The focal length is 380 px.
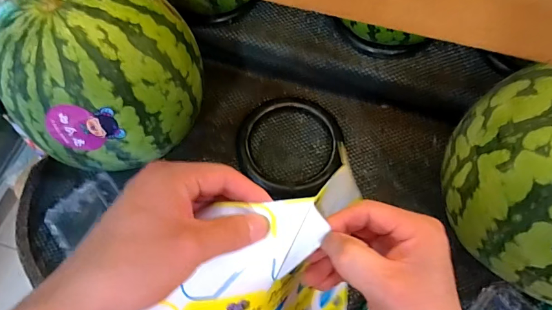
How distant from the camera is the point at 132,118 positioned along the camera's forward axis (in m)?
0.379

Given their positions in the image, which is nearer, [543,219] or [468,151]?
[543,219]

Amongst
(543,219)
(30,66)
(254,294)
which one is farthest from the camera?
(30,66)

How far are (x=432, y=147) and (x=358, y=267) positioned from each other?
378 mm

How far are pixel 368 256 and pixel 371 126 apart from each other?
369 millimetres

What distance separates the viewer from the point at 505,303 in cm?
46.7

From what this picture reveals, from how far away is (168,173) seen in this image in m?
0.228

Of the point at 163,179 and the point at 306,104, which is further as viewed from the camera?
the point at 306,104

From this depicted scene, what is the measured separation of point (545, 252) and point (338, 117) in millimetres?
321

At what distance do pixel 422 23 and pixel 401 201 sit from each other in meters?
0.388

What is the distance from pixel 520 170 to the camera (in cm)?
31.4

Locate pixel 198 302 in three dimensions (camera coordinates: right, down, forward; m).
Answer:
(-0.051, 0.098, 0.251)

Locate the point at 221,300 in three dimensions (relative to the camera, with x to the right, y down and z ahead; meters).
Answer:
(-0.037, 0.098, 0.254)

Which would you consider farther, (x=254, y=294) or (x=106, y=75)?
(x=106, y=75)

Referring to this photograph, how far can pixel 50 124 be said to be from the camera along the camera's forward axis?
364 mm

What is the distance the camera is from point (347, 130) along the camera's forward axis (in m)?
0.566

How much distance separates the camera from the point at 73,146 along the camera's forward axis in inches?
15.18

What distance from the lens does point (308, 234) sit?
0.868 feet

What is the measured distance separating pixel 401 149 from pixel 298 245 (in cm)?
34.2

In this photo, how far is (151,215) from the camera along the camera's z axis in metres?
0.208

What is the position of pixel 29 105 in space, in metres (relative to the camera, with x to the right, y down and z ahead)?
(-0.233, -0.047, 0.358)

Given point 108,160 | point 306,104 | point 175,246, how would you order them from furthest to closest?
1. point 306,104
2. point 108,160
3. point 175,246

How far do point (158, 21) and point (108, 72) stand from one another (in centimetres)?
7.7
